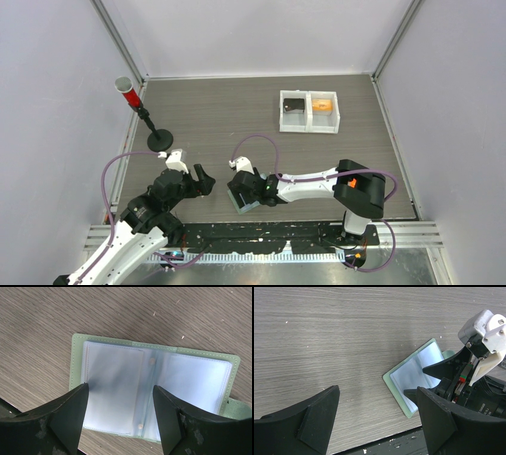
1. my fingertips and the card holder at [155, 374]: how far apart?
a. 1.5 in
b. 0.3 in
c. 3.2 in
d. 0.7 in
a
